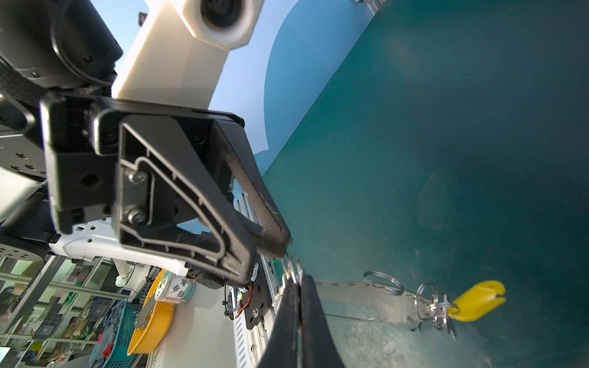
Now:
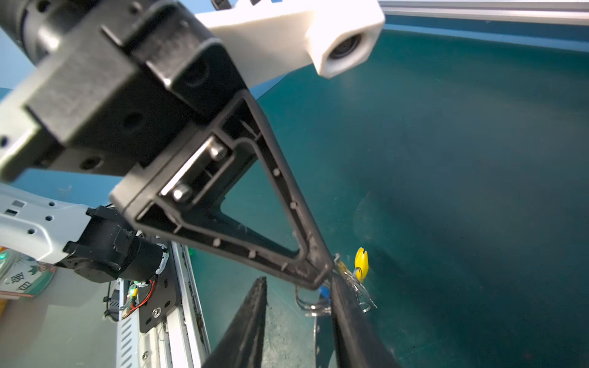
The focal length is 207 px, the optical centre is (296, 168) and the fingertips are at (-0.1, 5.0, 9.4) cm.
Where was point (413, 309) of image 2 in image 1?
[513, 310]
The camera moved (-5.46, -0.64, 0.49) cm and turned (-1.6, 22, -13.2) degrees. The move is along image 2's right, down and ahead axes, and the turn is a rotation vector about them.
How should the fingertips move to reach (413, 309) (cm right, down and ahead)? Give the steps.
Same point in image 1: (513, 310)
Lens distortion: small
Without the rotation = (513, 310) rotated by (1.6, -22, 13.2) degrees = (363, 299)
Parallax in x = 363 - 413 = -50 px
Pixels from centre = 363 - 296 = 67 px
Depth = (focal length * move right - pixels from centre * move ahead) / parallax = (207 * (-5.46) - 67 * 0.49) / (-50) = (-1130.22 - 32.83) / (-50) = -1163.05 / (-50) = 23.3 cm
Right of the camera: about 13.3 cm
Down from the camera: about 15.1 cm
Offset = (right, down, depth) - fingertips = (13.3, 15.1, 23.3) - (-0.1, 5.0, 9.4) = (13.4, 10.1, 13.9) cm
Would closing now pinch that exact spot? no
